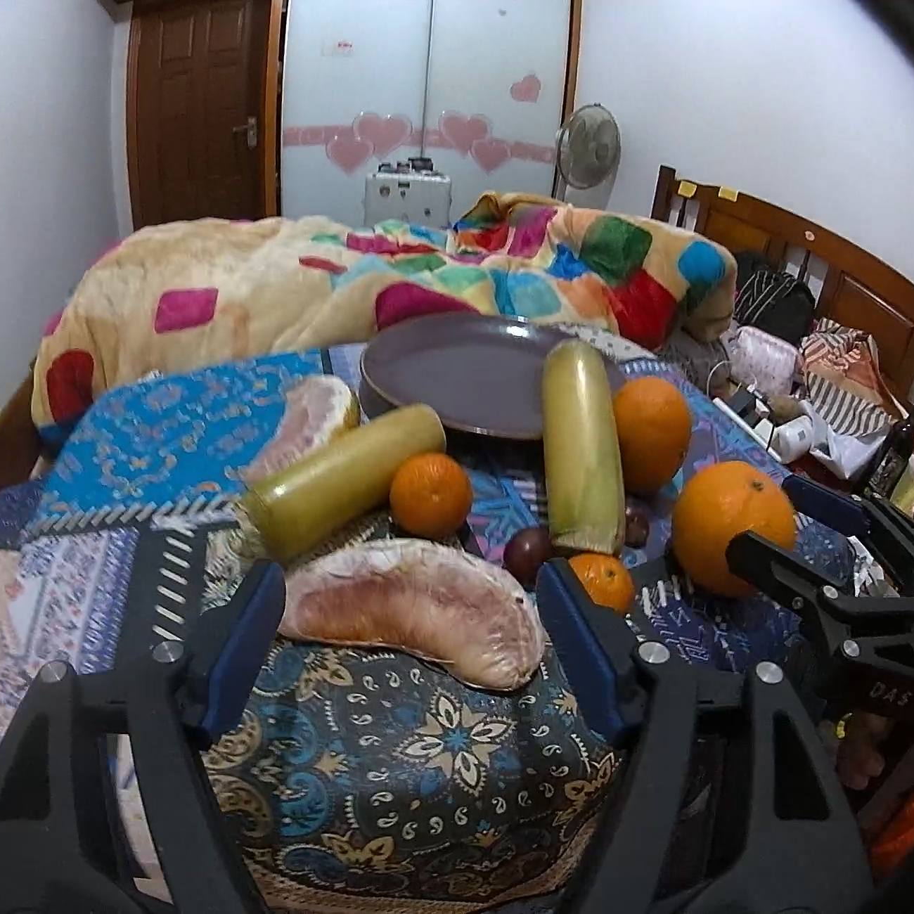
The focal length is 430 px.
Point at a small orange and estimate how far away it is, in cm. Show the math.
Location: (432, 493)
Edge pixels: (394, 476), (466, 514)
Size in the image = sqrt((466 - 394)^2 + (514 - 476)^2) = 81 px
Physical size: about 3.5 cm
Depth = focal length * physical size / size in the image = 430 * 3.5 / 81 = 18.6 cm
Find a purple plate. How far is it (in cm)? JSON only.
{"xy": [471, 366], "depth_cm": 31.9}
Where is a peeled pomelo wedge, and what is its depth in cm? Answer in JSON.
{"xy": [432, 601], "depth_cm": 14.8}
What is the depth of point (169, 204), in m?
1.944
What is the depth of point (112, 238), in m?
1.848
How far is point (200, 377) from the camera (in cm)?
30.6
